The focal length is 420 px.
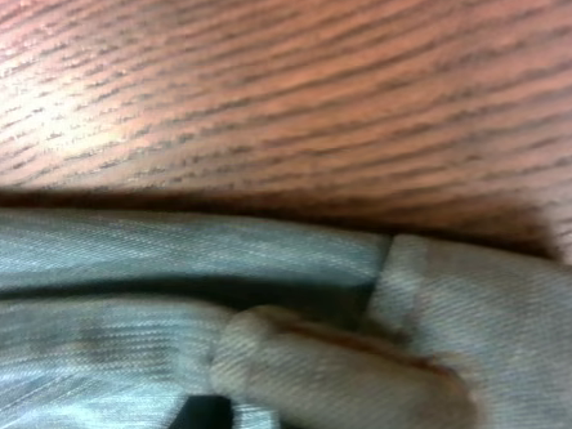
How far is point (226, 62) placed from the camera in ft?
0.235

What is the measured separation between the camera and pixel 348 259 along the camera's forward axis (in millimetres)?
77

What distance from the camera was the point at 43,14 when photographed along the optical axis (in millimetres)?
72

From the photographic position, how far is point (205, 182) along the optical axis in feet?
0.268

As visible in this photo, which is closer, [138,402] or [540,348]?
[540,348]

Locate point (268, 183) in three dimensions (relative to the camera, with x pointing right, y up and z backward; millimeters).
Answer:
(-3, 6, -80)

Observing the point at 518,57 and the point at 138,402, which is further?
the point at 138,402

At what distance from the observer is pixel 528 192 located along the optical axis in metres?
0.075

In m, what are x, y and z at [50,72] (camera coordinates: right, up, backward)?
(-0.044, 0.027, -0.076)

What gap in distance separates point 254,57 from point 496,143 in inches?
1.72

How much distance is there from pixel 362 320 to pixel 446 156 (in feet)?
0.108

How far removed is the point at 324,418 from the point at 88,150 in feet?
0.215

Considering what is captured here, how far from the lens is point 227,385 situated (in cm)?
7.3

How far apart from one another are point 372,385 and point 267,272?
0.027m

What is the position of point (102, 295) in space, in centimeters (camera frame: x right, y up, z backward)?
(-3.9, -1.7, -8.6)

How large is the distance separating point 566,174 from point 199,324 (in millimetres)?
71

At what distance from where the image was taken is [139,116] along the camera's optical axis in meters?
0.078

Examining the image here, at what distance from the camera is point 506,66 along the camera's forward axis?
0.067 metres

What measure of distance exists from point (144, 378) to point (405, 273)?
0.057 m

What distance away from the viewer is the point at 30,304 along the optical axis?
88mm
